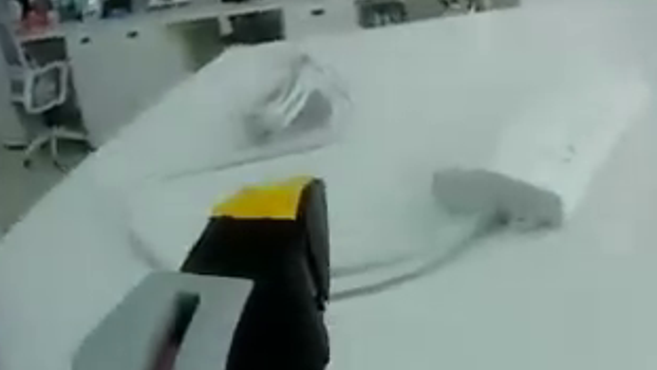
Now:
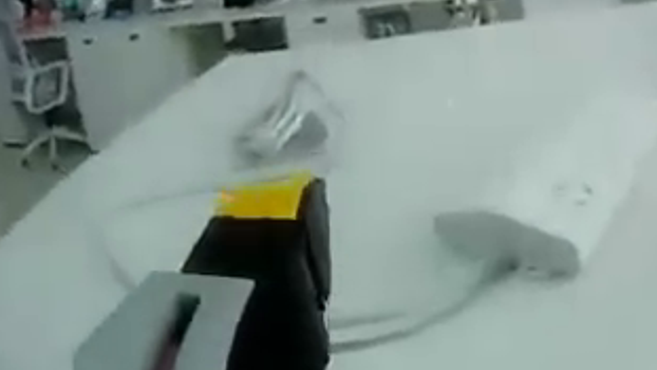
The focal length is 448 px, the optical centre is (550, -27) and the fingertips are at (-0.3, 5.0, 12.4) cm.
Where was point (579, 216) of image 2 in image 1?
[565, 171]
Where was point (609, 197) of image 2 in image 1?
[593, 156]
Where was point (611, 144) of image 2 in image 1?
[596, 111]
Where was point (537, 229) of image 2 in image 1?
[526, 183]
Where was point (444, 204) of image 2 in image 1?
[442, 162]
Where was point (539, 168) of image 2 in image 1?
[529, 132]
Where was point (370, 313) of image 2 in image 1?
[374, 260]
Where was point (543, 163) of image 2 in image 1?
[533, 129]
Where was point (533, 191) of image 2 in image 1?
[523, 151]
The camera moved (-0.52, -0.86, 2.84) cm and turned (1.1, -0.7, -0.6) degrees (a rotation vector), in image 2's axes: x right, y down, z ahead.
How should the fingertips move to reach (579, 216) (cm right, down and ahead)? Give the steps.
Match in image 1: (565, 171)
Lens distortion: too large to triangulate
Estimated depth ≈ 21.5 cm
Right of the camera ≈ 1.6 cm
Down from the camera ≈ 13.0 cm
From the fingertips = (right, down, depth) − fingertips = (1.6, 13.0, 21.5) − (-0.3, 5.0, 12.4) = (1.9, 8.0, 9.1) cm
Between the fingers? no
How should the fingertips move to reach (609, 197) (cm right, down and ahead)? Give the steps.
Match in image 1: (593, 156)
Lens distortion: too large to triangulate
Estimated depth ≈ 25.2 cm
Right of the camera ≈ 3.7 cm
Down from the camera ≈ 13.9 cm
From the fingertips = (right, down, depth) − fingertips = (3.7, 13.9, 25.2) − (-0.3, 5.0, 12.4) = (4.0, 8.9, 12.8) cm
Between the fingers? no
